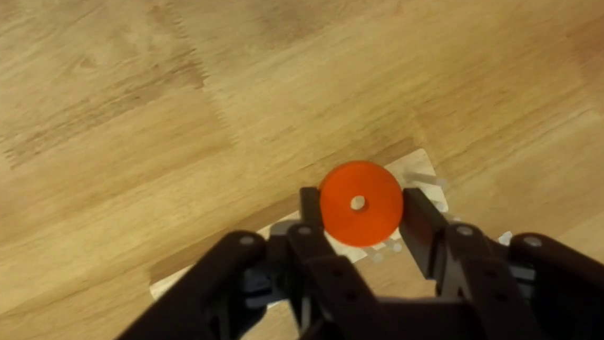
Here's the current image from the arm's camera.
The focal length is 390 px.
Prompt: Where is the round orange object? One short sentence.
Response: The round orange object is between the black gripper fingers.

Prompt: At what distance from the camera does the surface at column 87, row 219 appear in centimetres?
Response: 24.9

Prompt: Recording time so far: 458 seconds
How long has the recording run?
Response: 458 seconds

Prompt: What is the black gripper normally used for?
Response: Grasping and holding objects

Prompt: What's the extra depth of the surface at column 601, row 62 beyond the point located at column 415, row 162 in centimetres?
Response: 4.5

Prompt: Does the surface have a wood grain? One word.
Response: Yes

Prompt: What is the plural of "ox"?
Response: Oxen

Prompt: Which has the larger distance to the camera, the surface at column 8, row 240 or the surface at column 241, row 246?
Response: surface at column 8, row 240

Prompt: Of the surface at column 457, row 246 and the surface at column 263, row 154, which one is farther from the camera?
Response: surface at column 263, row 154

